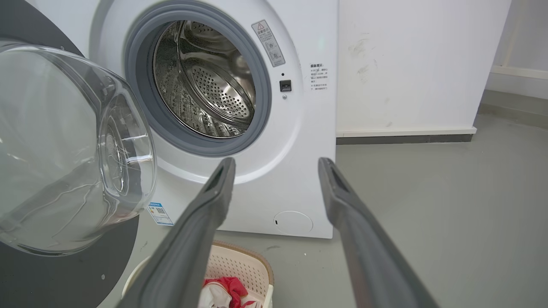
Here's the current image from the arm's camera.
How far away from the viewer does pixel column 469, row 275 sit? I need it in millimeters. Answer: 505 millimeters
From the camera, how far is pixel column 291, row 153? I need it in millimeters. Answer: 479 millimeters
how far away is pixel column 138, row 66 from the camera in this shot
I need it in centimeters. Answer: 47.5 centimeters
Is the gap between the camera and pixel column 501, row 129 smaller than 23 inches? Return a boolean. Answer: False
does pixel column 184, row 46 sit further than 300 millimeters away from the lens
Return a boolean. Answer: True
